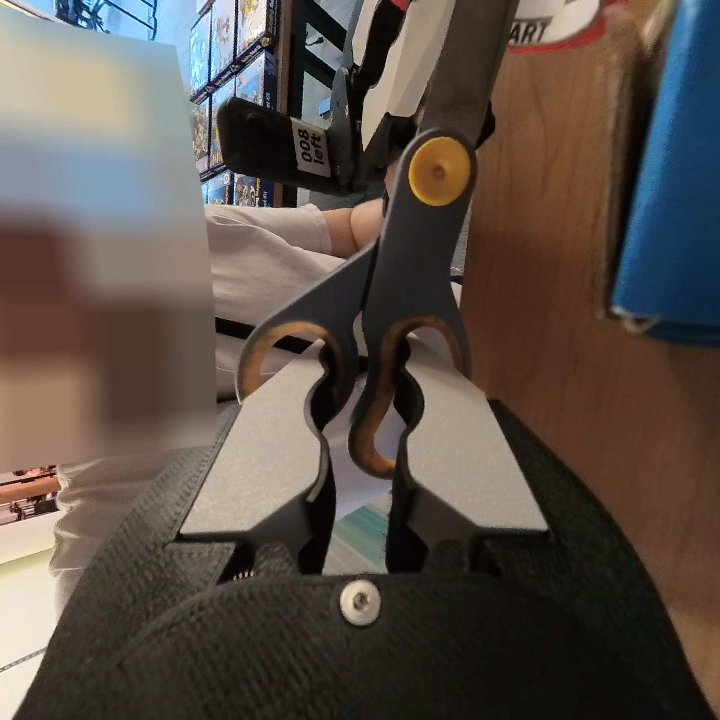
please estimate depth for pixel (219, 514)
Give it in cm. Looks like 6.7 cm.
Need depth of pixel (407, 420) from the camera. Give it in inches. 4.3 in or so.
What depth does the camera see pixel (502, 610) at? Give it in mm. Looks like 49 mm.
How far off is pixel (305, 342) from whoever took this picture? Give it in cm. About 37.6 cm from the camera.
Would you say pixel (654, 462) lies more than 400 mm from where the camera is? nope
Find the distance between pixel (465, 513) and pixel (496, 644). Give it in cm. Around 2.2 cm.
